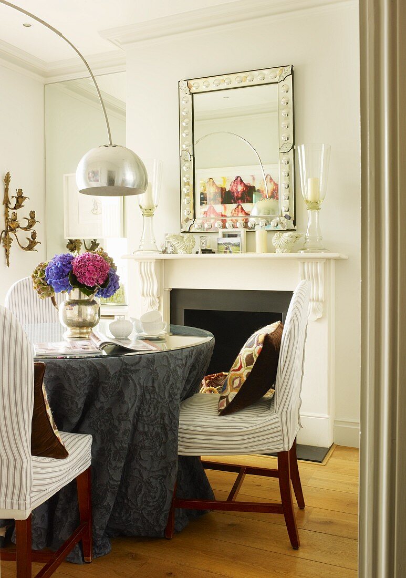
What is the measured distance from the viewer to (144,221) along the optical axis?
3.74 metres

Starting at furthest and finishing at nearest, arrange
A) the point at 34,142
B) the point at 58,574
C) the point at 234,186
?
1. the point at 34,142
2. the point at 234,186
3. the point at 58,574

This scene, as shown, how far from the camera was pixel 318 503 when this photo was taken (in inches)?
97.9

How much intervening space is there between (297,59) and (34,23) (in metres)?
1.98

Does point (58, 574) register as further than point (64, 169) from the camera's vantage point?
No

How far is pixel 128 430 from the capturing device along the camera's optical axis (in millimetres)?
2004

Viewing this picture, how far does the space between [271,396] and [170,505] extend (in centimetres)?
64

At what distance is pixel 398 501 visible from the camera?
2.07 ft

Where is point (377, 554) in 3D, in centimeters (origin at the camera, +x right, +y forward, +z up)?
(22, 65, -34)

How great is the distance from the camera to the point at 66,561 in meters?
1.98

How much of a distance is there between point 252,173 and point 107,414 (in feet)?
7.07

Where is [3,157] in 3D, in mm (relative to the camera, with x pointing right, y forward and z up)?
(-1708, 4363, 1122)

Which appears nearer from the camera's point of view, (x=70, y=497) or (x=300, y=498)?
(x=70, y=497)

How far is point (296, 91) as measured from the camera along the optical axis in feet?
11.3

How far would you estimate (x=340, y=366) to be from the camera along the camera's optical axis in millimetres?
3375

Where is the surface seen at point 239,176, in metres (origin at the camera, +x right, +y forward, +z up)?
(0.26, 3.60, 0.79)

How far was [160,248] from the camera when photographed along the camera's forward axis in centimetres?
387

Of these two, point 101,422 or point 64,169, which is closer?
point 101,422

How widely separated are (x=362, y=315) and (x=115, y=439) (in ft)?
5.10

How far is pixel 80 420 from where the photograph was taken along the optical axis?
2.02 metres

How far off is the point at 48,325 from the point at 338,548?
186 cm

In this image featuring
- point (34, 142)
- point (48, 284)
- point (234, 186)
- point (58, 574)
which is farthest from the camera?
point (34, 142)

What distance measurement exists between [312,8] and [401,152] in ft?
10.7
